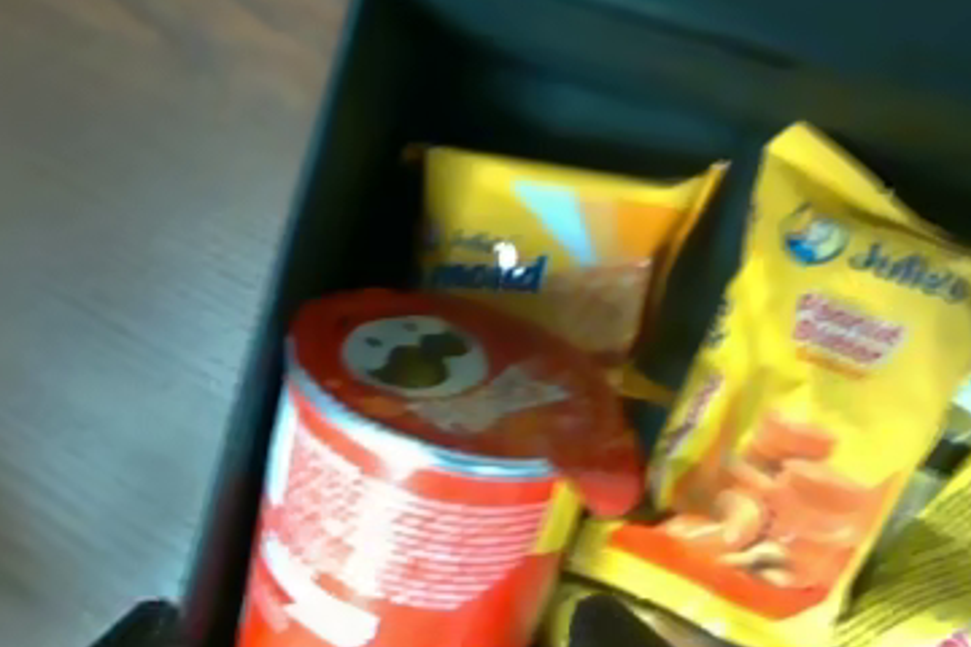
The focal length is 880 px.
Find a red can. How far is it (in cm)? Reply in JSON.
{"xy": [403, 535], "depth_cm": 16.0}
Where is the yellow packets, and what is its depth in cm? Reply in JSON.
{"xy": [807, 427], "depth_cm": 18.9}
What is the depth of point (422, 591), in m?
0.164
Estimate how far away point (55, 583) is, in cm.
28.5
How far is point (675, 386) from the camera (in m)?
0.223
